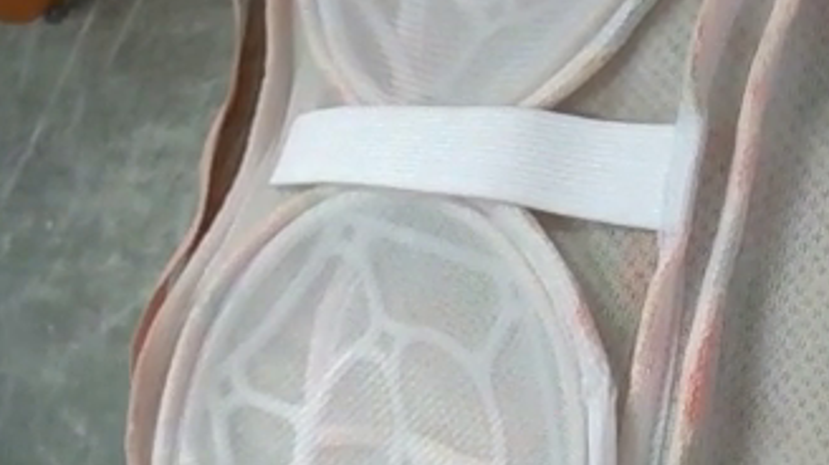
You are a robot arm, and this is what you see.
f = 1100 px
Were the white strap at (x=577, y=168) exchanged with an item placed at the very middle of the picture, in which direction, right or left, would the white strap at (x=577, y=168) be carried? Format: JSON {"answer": "left"}
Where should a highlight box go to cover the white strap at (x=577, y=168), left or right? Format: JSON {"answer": "right"}
